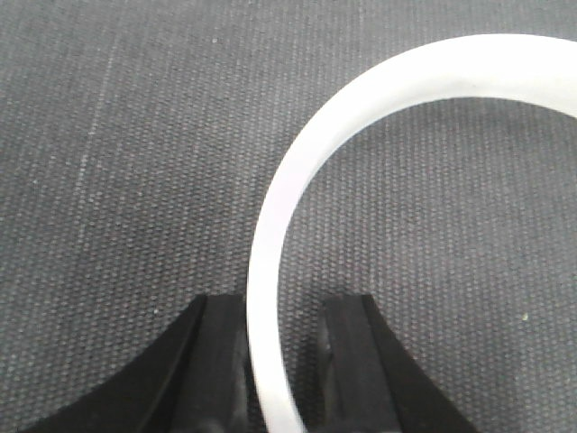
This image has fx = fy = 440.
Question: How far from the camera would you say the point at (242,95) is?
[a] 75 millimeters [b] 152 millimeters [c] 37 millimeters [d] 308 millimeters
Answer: [b]

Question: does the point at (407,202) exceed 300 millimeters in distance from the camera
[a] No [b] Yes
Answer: [a]

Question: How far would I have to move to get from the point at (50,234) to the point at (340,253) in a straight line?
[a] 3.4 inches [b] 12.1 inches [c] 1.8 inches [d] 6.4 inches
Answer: [a]

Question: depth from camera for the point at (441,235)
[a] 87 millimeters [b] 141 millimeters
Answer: [b]

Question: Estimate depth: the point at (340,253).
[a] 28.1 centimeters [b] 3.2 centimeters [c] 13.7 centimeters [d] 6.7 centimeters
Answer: [c]

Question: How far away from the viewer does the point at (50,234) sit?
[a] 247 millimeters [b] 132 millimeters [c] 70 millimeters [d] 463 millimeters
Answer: [b]

